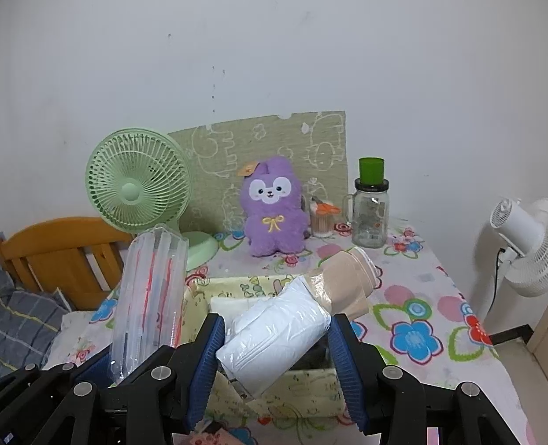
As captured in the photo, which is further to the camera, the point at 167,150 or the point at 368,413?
the point at 167,150

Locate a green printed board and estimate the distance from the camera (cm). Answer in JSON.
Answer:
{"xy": [279, 145], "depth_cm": 63.2}

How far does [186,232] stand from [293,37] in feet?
1.855

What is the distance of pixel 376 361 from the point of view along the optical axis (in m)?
0.078

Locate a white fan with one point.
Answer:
(534, 244)

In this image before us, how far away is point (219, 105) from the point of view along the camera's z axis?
1.959 ft

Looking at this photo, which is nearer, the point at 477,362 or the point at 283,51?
the point at 477,362

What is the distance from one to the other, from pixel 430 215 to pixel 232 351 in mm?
741

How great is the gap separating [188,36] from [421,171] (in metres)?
0.672

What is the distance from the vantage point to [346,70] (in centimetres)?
54.6

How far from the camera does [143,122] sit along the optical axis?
24.15 inches

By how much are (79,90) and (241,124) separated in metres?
0.504

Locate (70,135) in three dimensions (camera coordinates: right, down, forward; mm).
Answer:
(-606, -281, 618)

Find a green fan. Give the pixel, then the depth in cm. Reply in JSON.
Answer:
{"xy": [138, 186], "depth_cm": 44.1}

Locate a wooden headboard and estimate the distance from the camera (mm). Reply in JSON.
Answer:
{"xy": [58, 250], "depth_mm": 751}

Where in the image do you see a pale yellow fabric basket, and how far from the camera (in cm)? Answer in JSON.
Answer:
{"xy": [305, 391], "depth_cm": 21.6}

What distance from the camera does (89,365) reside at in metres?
0.104

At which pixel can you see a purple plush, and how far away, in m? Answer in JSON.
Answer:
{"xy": [274, 208], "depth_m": 0.570}

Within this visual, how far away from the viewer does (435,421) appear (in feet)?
0.182

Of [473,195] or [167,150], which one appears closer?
[167,150]

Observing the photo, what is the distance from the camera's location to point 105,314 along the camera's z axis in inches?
17.94

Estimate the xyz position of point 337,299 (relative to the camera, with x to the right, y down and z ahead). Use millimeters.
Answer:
(30, 36, 121)

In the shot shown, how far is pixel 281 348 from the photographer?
0.335ft
